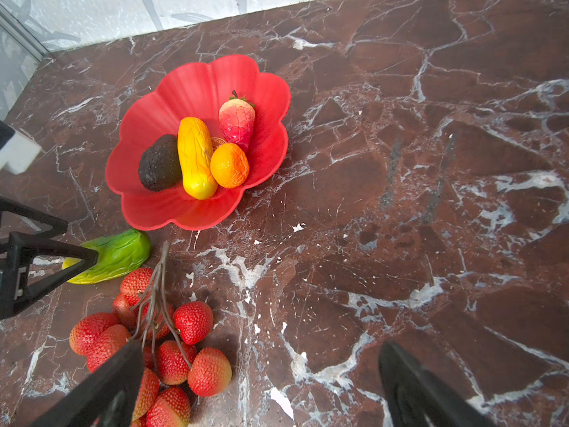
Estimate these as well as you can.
[request] Looking at the gripper, is the berries off to its left or its right?
[reply] left
[request] what depth is the fruit bowl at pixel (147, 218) at
[reply] around 0.288 meters
[request] How far sideways must you move the gripper to be aligned with the fruit bowl?
[reply] 0.130 meters to the left
